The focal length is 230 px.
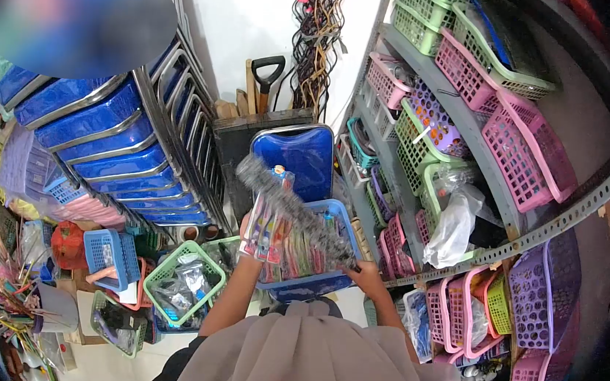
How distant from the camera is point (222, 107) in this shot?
862mm

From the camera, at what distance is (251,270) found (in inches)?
17.46

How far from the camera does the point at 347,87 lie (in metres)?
1.109

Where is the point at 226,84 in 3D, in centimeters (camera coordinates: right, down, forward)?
(-39.2, -53.3, 99.8)

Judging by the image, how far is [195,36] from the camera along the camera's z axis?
670 millimetres

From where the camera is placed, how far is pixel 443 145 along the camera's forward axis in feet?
1.979

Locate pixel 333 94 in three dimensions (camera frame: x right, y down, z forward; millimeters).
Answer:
(165, -532, 1173)

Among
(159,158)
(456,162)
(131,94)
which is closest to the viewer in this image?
(131,94)

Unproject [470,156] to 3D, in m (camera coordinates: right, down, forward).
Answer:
(0.586, -0.110, 0.634)

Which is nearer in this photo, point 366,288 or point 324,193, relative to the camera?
point 366,288

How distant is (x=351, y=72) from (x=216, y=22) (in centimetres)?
68.7

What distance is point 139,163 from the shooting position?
476mm

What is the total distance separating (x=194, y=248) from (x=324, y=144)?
897 millimetres

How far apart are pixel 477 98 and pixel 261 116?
2.747 ft

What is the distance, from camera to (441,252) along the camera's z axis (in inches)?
19.19

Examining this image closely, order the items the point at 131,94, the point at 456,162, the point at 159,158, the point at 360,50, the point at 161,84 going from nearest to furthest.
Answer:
the point at 131,94, the point at 161,84, the point at 159,158, the point at 456,162, the point at 360,50

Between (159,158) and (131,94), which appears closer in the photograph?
(131,94)

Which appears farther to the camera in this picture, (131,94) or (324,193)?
(324,193)

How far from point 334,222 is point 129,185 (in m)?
0.802

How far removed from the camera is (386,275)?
45.46 inches

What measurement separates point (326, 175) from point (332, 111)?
1.772 ft

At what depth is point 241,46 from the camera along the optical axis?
0.820 m

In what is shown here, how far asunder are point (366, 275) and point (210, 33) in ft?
3.401
